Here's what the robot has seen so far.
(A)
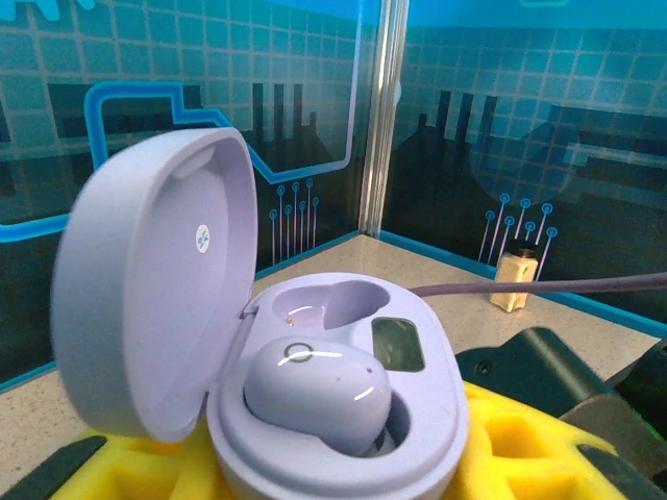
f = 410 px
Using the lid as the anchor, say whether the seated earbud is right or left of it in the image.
right
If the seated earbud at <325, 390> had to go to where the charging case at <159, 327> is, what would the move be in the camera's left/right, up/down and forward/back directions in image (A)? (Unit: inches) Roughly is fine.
left: 1 inch; up: 0 inches; forward: 0 inches
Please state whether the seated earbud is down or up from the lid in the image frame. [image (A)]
down
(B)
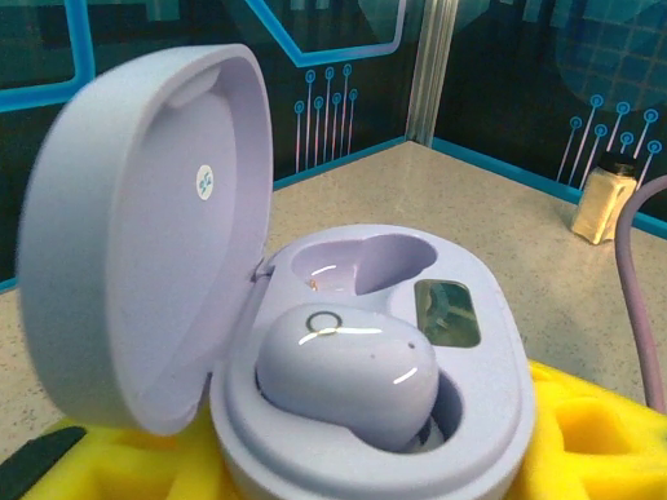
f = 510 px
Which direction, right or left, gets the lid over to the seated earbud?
left
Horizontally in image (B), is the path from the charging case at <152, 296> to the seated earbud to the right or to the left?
right
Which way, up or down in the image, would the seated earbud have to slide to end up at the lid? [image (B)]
up
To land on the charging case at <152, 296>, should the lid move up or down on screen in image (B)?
down
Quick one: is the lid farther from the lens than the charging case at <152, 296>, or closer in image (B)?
farther
